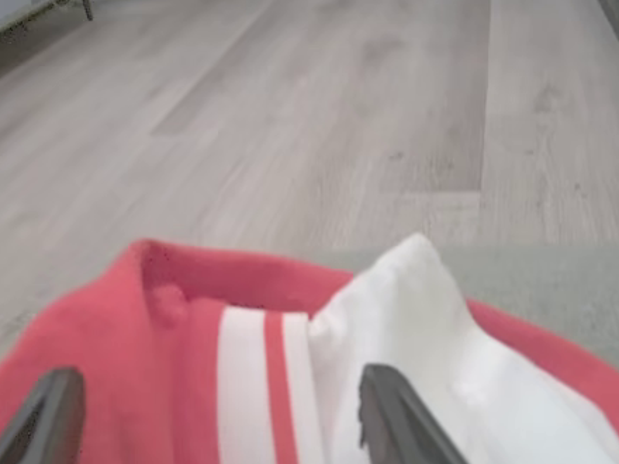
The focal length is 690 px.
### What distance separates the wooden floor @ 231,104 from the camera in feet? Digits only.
5.5

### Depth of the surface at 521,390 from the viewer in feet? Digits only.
0.4

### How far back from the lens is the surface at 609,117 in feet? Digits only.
4.4

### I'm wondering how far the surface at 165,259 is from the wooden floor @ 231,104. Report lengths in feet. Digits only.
5.2

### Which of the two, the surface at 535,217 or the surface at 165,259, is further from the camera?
surface at 535,217

